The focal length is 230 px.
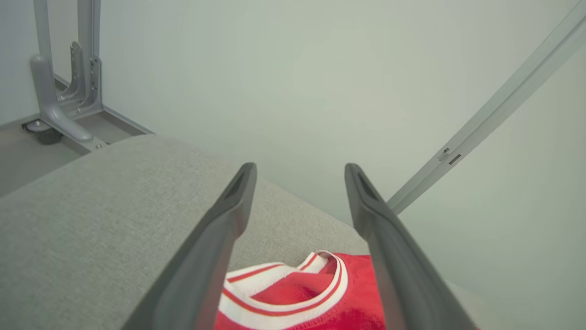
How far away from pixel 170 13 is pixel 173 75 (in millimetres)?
158

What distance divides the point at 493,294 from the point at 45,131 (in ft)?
5.138

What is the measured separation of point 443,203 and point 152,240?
0.726m

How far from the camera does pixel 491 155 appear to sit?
0.555 metres

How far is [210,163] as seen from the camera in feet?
1.177

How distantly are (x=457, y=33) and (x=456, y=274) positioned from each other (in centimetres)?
77.3

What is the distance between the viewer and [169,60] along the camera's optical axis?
0.615m

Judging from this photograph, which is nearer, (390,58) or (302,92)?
(390,58)

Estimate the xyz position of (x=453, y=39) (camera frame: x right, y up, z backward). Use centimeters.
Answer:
(33.5, 24.8, -45.7)

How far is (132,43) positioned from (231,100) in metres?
0.321

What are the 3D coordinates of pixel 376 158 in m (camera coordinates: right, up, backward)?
(0.233, -0.003, -0.622)

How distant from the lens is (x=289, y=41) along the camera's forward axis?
52.8cm

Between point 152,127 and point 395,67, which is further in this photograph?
point 152,127

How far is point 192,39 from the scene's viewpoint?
1.884ft

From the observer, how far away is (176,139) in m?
0.387

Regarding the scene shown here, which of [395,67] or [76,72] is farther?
[76,72]

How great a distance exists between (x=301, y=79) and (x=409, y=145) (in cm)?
32.8

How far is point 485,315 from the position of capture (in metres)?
0.368

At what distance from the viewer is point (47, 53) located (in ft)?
1.748

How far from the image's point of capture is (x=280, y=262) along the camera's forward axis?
0.881 feet

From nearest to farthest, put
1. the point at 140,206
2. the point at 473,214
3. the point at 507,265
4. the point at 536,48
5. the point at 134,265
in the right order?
the point at 134,265 → the point at 140,206 → the point at 536,48 → the point at 473,214 → the point at 507,265

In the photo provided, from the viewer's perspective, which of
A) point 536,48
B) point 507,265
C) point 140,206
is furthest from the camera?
point 507,265

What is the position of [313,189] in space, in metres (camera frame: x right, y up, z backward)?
(0.066, -0.102, -0.719)
